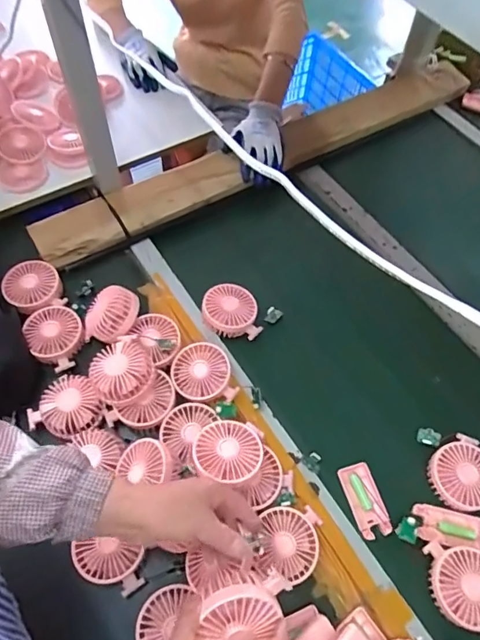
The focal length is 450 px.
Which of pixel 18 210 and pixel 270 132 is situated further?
pixel 270 132

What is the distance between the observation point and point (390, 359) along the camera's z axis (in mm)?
739

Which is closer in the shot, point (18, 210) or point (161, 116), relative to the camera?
point (18, 210)

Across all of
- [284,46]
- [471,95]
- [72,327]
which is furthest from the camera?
[471,95]

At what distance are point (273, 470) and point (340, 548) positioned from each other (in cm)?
13.4

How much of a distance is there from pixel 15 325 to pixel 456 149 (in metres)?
0.98

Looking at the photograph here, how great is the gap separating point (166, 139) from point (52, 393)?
73.7 centimetres

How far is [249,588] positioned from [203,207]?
0.67 meters

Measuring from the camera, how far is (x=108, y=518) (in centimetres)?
38.2

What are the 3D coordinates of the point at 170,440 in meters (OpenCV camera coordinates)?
(-0.097, 0.167, 0.630)

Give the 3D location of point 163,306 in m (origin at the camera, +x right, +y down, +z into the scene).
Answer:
(-0.136, -0.024, 0.802)

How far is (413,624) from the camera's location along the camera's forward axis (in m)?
0.56

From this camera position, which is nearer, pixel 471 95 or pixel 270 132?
pixel 270 132

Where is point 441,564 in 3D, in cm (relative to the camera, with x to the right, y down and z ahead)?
(25.5, 30.9, 57.4)

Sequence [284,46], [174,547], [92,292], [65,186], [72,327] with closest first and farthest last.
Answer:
[174,547] < [72,327] < [92,292] < [65,186] < [284,46]

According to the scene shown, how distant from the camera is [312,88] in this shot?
87.45 inches

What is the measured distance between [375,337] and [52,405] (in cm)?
51.1

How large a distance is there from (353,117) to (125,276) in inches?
24.66

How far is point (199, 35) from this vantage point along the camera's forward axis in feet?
4.10

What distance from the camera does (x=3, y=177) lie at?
0.86m

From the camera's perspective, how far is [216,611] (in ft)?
1.36

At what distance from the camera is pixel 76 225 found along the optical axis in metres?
0.80

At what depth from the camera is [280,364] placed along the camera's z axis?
746mm
